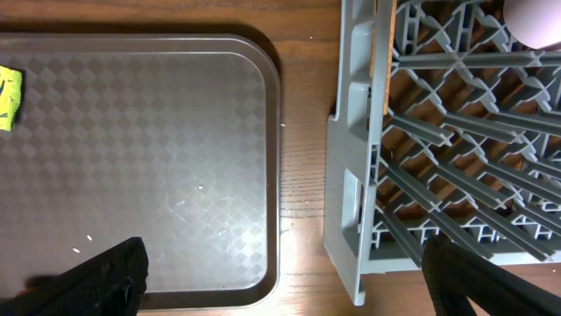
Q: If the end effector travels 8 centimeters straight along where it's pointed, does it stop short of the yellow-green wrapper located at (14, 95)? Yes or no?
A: Yes
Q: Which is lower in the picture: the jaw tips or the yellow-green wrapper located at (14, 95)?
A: The jaw tips
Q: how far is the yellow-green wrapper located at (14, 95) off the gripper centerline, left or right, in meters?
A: 0.242 meters to the left
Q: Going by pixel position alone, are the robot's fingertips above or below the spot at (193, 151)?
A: Below
